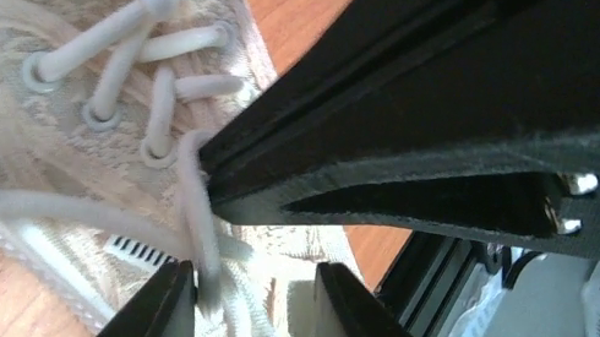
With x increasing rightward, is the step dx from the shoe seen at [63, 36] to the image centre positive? yes
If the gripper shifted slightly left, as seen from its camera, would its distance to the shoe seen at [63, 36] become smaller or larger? smaller
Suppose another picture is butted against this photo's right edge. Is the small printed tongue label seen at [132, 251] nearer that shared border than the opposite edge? no
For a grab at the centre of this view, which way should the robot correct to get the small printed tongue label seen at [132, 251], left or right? left
